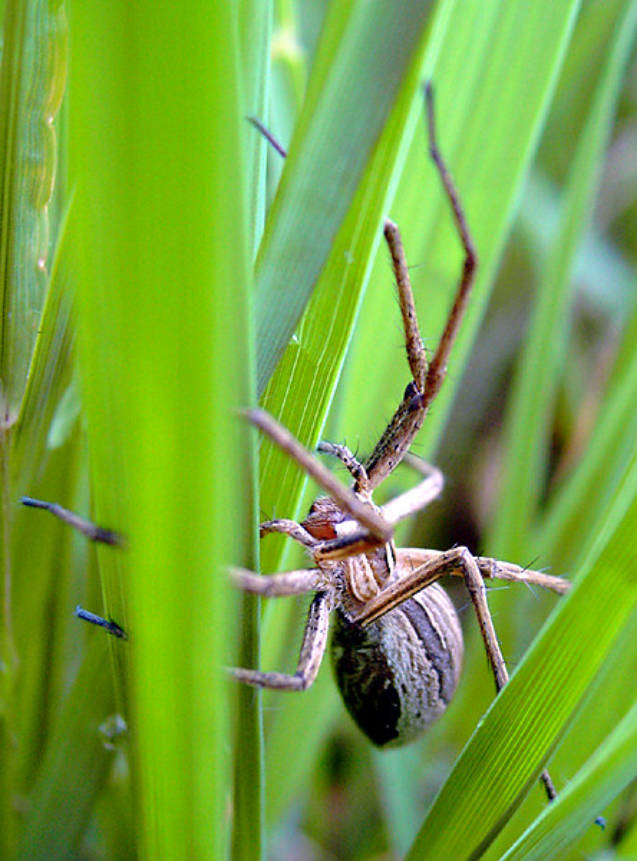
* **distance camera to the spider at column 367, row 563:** 5.8 centimetres
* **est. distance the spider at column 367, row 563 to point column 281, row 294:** 2.2 centimetres
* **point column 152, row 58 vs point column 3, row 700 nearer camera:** Point column 152, row 58
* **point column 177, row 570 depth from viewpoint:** 3.4 centimetres
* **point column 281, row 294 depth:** 4.0 centimetres
